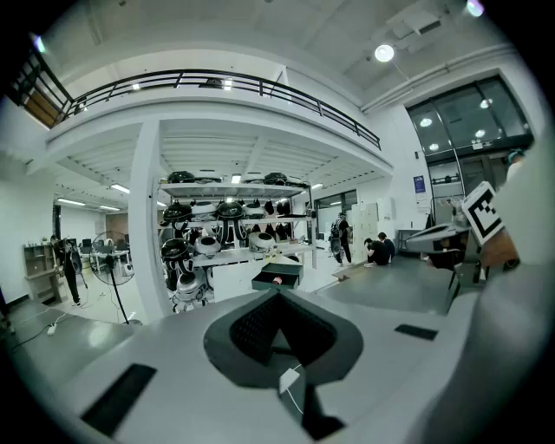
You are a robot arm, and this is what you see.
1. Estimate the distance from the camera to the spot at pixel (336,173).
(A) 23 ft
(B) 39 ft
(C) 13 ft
C
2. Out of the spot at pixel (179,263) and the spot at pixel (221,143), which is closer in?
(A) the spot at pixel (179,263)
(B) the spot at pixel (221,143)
A
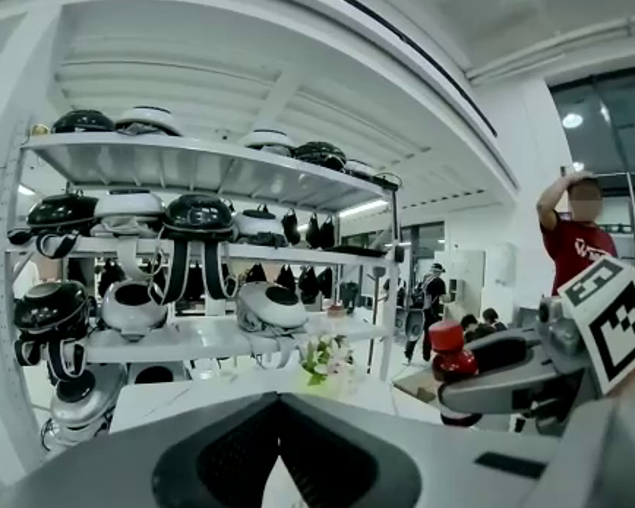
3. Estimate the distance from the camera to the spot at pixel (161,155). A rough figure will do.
3 ft
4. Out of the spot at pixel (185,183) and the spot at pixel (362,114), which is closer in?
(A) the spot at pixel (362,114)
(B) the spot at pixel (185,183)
B
